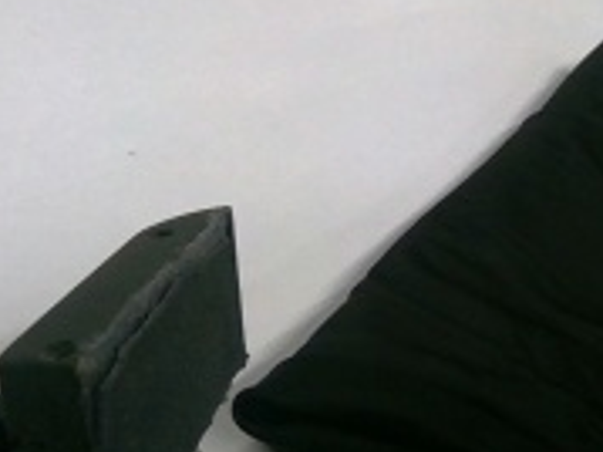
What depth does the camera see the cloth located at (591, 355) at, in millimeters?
The depth is 166 mm.
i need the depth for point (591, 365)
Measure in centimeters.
Depth: 16.4 cm.
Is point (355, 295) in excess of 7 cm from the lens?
Yes.
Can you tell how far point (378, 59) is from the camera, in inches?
It's 8.9 in away.
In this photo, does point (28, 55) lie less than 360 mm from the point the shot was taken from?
Yes.
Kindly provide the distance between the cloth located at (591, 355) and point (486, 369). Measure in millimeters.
Around 31 mm, point to point.
